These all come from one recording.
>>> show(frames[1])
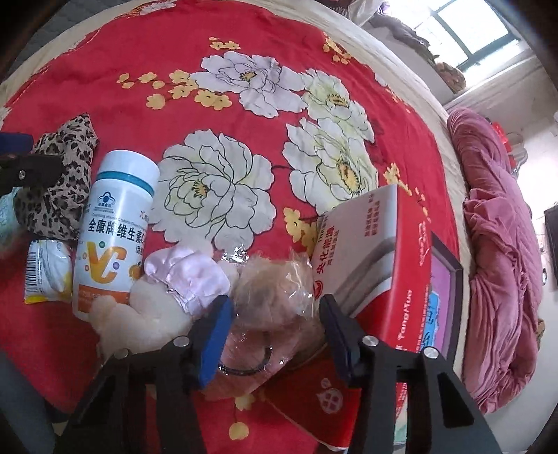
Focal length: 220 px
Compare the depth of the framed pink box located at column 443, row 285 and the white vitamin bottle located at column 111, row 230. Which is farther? The framed pink box is the farther one.
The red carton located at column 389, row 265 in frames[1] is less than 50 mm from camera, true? nope
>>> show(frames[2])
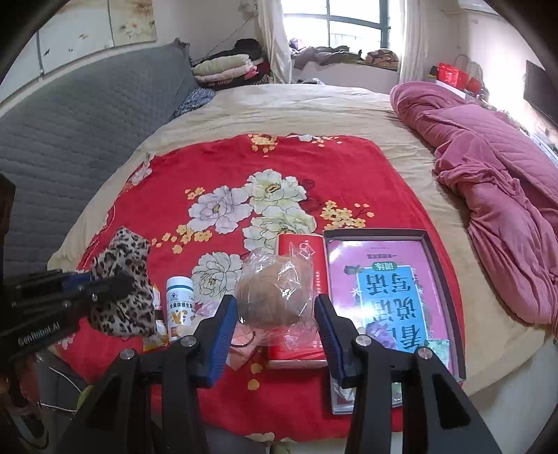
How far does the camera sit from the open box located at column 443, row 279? Looks like 296 mm.
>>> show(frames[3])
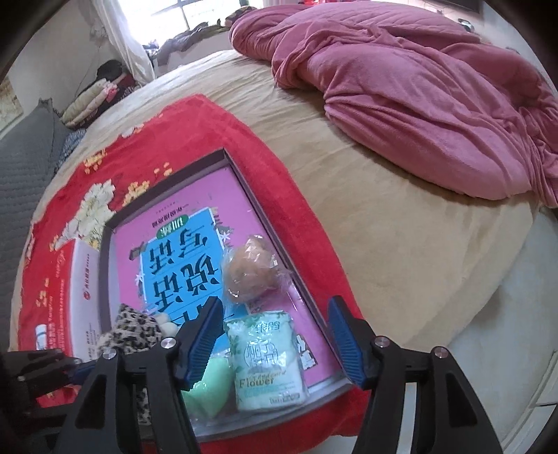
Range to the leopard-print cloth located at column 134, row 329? I'd estimate 130 mm.
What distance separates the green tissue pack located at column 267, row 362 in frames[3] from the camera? The green tissue pack located at column 267, row 362 in frames[3] sits about 134 mm away.
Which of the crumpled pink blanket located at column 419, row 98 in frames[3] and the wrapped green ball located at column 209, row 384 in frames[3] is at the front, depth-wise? Pretty sure it's the wrapped green ball.
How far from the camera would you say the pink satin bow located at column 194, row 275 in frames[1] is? The pink satin bow located at column 194, row 275 in frames[1] sits about 110 mm away.
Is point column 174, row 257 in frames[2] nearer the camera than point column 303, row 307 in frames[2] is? nope
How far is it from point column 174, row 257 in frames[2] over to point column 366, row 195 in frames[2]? Straight line: 459 mm.
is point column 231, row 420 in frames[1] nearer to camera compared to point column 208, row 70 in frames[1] yep
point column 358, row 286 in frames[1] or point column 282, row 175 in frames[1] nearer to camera Point column 358, row 286 in frames[1], by the look of it.
